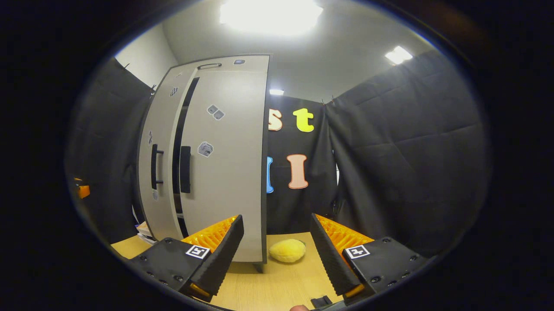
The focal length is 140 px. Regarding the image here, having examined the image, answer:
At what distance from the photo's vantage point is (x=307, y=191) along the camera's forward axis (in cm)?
105.4

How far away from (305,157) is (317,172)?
17.5 cm

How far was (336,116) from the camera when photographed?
1.110 m

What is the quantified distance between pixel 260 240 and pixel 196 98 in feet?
1.830

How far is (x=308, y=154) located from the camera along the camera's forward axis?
3.672 feet

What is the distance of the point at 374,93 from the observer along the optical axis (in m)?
0.715

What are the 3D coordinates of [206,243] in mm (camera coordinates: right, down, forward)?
(-55, 74, 76)

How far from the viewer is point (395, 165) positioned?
56.2 cm

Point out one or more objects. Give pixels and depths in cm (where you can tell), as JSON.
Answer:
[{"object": "worktop", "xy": [281, 284]}, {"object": "yellow plush", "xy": [288, 250], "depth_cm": 49.7}]

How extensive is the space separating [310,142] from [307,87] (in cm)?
77.1

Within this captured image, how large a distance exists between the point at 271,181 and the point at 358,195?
62.9 centimetres

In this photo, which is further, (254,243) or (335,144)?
(335,144)

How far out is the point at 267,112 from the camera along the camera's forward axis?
423 mm

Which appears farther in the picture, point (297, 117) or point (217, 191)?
point (297, 117)

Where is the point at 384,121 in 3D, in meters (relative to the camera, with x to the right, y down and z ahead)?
(0.668, -0.268, 0.648)

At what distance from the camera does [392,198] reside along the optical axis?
0.551m

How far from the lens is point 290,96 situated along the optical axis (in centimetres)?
128.1

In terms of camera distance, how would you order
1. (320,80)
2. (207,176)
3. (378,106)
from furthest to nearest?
(320,80) → (378,106) → (207,176)
